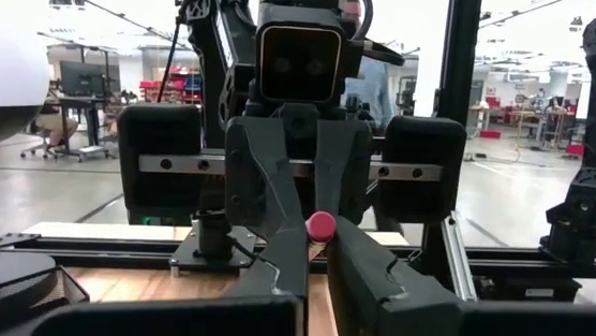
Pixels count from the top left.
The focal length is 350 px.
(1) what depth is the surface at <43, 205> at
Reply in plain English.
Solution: It's roughly 322cm from the lens.
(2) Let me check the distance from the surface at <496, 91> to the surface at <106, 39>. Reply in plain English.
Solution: About 566cm apart.
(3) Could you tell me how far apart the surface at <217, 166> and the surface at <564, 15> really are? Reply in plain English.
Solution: Just about 564cm.
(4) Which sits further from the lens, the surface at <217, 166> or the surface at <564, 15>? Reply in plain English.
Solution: The surface at <564, 15> is more distant.
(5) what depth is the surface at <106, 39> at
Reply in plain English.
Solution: Depth: 496cm.
